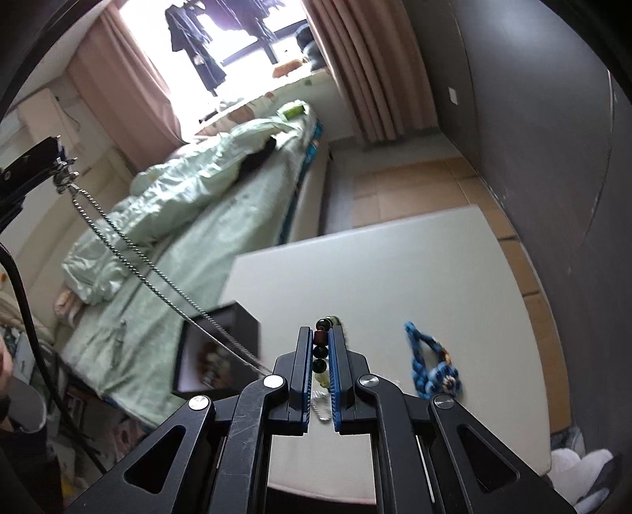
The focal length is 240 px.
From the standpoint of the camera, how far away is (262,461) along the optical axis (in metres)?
0.049

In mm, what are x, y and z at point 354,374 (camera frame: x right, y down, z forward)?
(13, 38, 86)

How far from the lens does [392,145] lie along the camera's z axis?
1440mm

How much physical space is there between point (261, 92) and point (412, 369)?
1.983m

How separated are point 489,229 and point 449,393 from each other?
0.729 ft

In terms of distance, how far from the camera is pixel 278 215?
0.663 meters

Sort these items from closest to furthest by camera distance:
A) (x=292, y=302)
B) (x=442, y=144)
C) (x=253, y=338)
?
1. (x=253, y=338)
2. (x=292, y=302)
3. (x=442, y=144)

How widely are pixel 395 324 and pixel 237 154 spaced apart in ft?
2.492

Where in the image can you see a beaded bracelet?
(321, 348)

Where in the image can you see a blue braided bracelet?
(433, 363)

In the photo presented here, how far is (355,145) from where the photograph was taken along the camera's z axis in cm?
160.0

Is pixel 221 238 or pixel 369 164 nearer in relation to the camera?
pixel 221 238

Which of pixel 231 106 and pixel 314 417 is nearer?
pixel 314 417

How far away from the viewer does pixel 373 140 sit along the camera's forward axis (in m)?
1.447

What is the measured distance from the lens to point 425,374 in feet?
0.666

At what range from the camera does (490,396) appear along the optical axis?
0.161 meters

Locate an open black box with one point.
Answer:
(221, 348)

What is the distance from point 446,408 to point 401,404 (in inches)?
0.60

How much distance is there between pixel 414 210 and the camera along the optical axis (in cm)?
98.2

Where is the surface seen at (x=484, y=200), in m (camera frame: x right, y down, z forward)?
(0.716, -0.310, 0.848)
